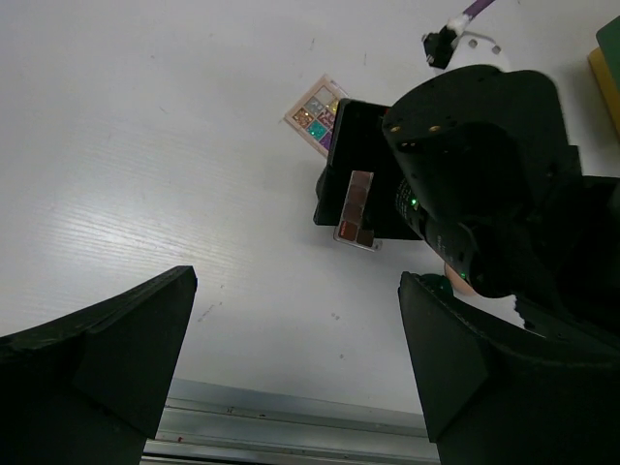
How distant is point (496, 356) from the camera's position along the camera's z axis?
0.242 feet

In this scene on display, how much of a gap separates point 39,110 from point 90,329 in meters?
0.353

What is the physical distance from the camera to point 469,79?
0.168 metres

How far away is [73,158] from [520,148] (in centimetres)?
35.9

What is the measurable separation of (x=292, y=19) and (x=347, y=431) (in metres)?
0.445

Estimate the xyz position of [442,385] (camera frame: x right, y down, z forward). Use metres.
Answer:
(0.036, 0.040, 0.102)

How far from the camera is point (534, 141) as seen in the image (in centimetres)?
15.5

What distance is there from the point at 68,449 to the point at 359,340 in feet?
1.107

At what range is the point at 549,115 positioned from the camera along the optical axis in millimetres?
159

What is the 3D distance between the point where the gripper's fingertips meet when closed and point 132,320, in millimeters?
65

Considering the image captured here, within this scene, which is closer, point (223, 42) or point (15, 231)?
point (15, 231)

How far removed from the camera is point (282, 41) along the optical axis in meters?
0.415

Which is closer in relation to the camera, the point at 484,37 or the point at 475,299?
the point at 484,37

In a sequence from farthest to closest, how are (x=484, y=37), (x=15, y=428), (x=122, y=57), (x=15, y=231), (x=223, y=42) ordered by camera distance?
1. (x=223, y=42)
2. (x=122, y=57)
3. (x=15, y=231)
4. (x=484, y=37)
5. (x=15, y=428)

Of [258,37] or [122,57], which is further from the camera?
[258,37]

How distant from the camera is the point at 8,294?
1.038 feet

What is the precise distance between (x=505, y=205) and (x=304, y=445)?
314mm

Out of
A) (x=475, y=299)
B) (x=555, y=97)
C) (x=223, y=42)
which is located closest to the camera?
(x=555, y=97)

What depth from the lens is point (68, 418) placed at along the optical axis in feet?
0.239

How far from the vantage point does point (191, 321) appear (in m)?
0.352

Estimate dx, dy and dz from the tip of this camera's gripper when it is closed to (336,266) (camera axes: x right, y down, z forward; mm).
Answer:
(34, 15, 246)

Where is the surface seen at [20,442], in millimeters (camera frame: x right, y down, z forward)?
(-50, 35, 65)

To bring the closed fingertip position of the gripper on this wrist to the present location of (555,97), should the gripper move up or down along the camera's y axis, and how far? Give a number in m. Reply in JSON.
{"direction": "up", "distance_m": 0.075}

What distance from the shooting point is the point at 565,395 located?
0.179 feet

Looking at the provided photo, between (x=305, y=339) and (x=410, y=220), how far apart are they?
176 millimetres

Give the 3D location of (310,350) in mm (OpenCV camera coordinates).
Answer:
(0, 113, 378)

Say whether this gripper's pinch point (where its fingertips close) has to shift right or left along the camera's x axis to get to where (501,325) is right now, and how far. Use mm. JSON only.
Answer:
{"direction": "right", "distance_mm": 53}
